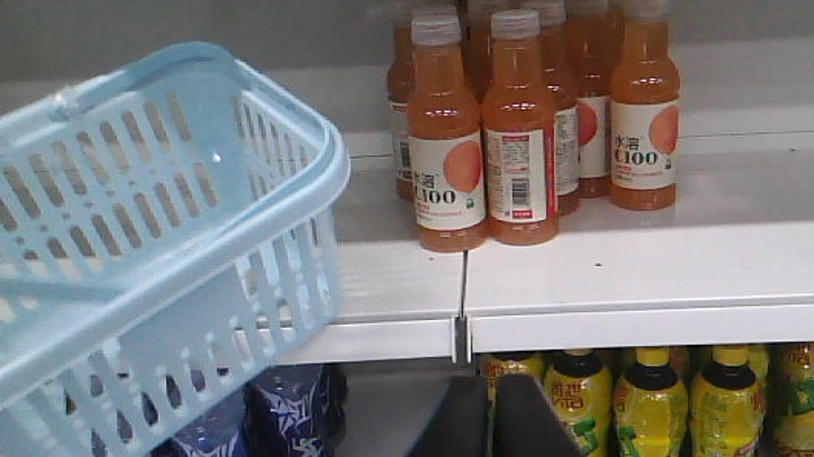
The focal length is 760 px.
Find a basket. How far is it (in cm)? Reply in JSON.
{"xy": [170, 186], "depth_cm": 62.5}
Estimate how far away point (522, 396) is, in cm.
10.7
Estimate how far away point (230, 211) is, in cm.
65.0
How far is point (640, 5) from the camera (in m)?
0.670
